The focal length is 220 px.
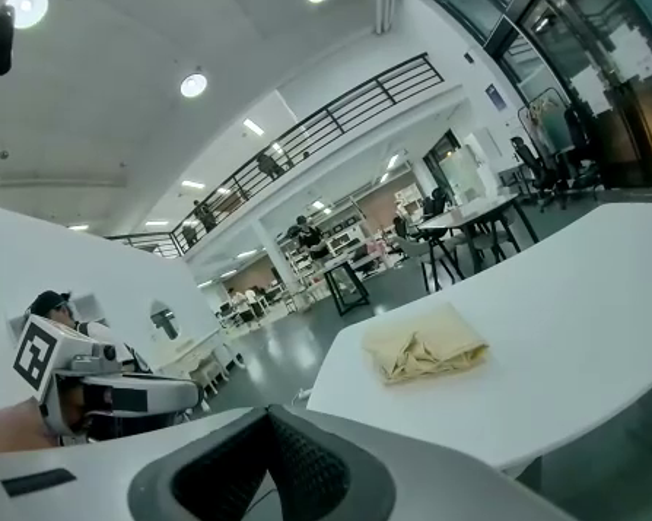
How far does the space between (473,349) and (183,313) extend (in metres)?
3.599

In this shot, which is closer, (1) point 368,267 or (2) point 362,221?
(2) point 362,221

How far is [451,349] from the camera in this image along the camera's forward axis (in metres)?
0.387

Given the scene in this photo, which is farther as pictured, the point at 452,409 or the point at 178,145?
the point at 178,145

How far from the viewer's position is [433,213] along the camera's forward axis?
377.0 cm

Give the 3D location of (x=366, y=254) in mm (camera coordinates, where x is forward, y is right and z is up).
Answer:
(5670, 1021, 154)

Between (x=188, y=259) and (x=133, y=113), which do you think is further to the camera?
(x=188, y=259)

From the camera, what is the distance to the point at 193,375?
2242 mm

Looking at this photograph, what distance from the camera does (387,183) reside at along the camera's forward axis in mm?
8083

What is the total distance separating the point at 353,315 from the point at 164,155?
644.1 cm

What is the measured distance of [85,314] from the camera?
4.515 ft

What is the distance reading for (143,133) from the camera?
159.89 inches

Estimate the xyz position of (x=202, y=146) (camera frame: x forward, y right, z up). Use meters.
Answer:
(5.367, -3.288, 3.368)

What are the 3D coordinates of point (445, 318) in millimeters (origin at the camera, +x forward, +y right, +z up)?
(511, 292, -130)

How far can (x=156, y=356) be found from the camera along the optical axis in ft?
6.699

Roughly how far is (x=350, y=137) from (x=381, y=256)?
8.734 feet

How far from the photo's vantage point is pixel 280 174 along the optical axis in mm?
5350

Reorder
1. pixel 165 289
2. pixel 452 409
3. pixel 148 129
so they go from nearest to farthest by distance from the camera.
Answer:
pixel 452 409 → pixel 165 289 → pixel 148 129

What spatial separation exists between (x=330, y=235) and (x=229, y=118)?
4065mm

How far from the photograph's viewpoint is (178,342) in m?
2.499

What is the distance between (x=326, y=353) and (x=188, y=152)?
6.391 m

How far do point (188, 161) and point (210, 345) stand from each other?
5.638 meters

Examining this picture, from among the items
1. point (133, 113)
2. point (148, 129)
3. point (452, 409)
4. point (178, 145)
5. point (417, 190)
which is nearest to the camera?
point (452, 409)
